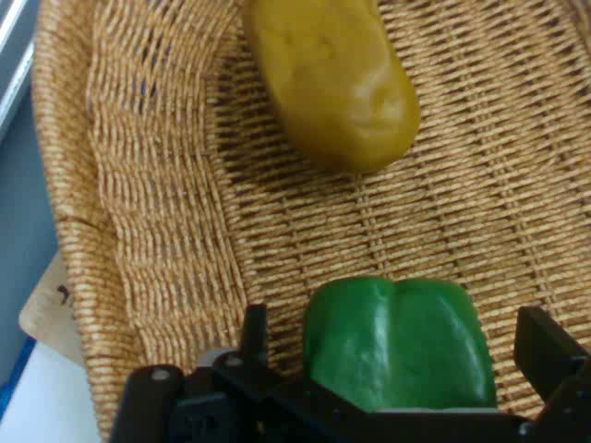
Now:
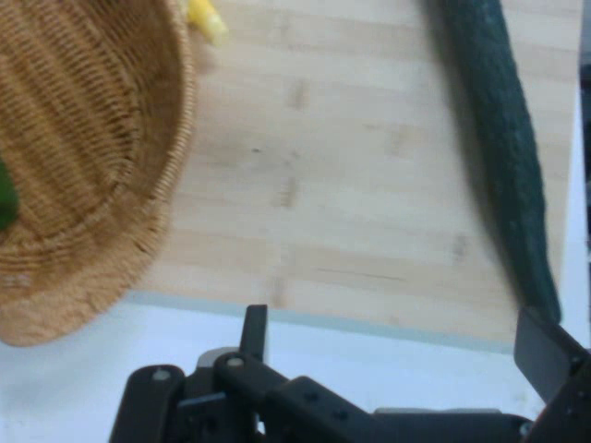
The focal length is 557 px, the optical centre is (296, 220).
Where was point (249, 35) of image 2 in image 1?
out of view
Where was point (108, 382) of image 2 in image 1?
out of view
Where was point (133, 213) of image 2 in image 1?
out of view
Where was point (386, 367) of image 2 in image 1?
out of view
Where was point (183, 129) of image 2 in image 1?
out of view
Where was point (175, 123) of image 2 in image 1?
out of view
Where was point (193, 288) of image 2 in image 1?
out of view
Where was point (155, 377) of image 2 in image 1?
on the gripper
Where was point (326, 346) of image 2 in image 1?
out of view
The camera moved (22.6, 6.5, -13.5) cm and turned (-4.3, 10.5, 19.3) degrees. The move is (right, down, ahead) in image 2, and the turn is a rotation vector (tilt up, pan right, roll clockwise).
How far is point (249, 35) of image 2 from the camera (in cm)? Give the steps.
Match in image 1: out of view, so can't triangulate
Estimated depth ~ 40.2 cm
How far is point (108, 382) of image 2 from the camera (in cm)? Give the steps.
Match in image 1: out of view, so can't triangulate
Estimated depth ~ 36.9 cm
